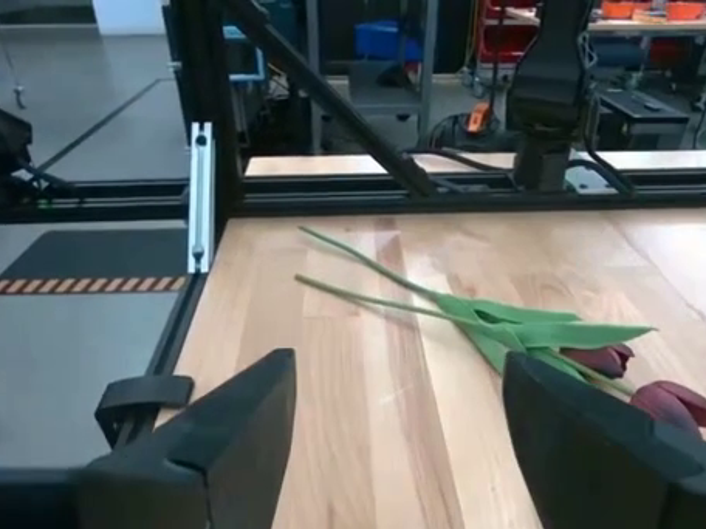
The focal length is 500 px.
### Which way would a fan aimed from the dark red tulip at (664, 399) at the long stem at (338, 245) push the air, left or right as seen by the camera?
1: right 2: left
2

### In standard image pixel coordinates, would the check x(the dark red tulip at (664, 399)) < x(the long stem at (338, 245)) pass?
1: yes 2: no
2

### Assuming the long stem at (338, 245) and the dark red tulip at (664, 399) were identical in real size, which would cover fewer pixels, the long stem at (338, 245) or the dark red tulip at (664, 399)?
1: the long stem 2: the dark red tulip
1

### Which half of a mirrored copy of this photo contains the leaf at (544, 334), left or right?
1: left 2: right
1

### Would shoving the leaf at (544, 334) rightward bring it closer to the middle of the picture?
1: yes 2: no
2

